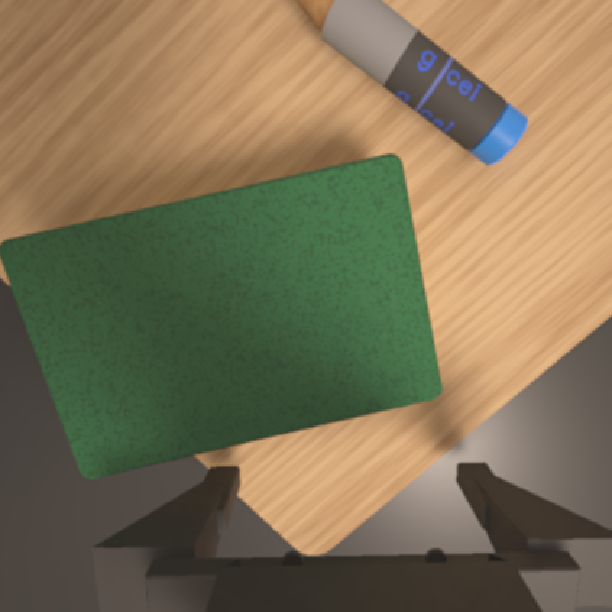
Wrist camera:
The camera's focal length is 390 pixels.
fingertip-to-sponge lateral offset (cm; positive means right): -4
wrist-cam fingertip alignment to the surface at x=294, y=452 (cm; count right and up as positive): (-2, +0)
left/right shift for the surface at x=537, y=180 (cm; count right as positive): +7
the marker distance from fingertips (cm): 14
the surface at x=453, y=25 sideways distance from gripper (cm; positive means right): +3
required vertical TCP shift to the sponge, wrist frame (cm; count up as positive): +6
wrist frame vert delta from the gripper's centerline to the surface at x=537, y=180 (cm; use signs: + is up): +11
